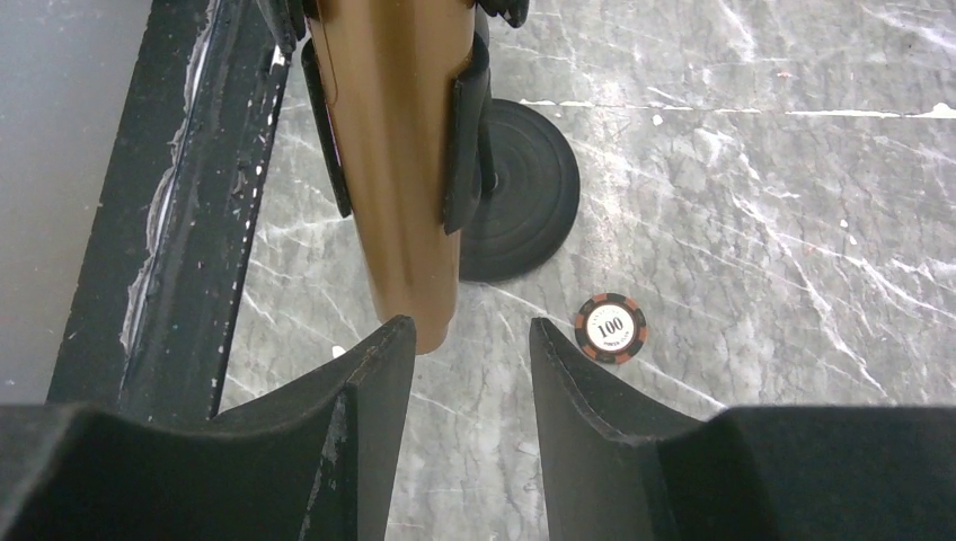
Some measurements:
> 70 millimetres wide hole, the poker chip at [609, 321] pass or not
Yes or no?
yes
